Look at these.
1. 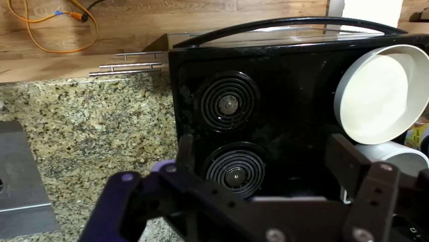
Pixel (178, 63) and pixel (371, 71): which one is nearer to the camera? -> Of pixel (178, 63) and pixel (371, 71), the shallower in depth is pixel (178, 63).
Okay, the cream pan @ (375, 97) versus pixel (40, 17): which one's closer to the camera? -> The nearer to the camera, of the cream pan @ (375, 97) and pixel (40, 17), is the cream pan @ (375, 97).
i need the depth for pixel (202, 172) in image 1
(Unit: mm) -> The scene depth at pixel (202, 172) in image 1 is 759 millimetres.
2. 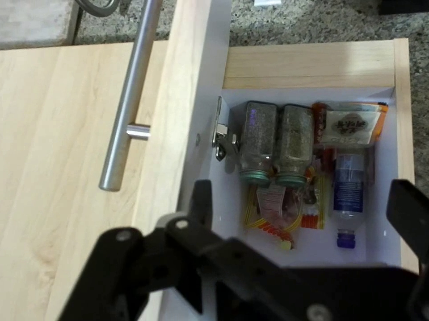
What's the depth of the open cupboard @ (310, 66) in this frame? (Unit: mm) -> The picture puts the open cupboard @ (310, 66) at a depth of 400 millimetres.
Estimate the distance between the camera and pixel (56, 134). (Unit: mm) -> Pixel (56, 134) is at a depth of 482 millimetres.
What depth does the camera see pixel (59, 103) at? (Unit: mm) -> The range from the camera to pixel (59, 103) is 499 millimetres.
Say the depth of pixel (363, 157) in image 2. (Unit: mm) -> Relative to the camera, pixel (363, 157) in image 2 sits at a depth of 554 millimetres.
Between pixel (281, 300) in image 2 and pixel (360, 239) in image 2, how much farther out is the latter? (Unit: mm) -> Measured from the camera, pixel (360, 239) in image 2 sits behind pixel (281, 300) in image 2 by 503 millimetres.
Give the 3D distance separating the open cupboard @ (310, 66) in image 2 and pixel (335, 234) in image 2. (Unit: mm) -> The segment joining the open cupboard @ (310, 66) in image 2 and pixel (335, 234) in image 2 has a length of 342 millimetres.
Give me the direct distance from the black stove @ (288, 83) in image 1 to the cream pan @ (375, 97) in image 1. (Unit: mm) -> The distance from the black stove @ (288, 83) in image 1 to the cream pan @ (375, 97) in image 1 is 325 millimetres.
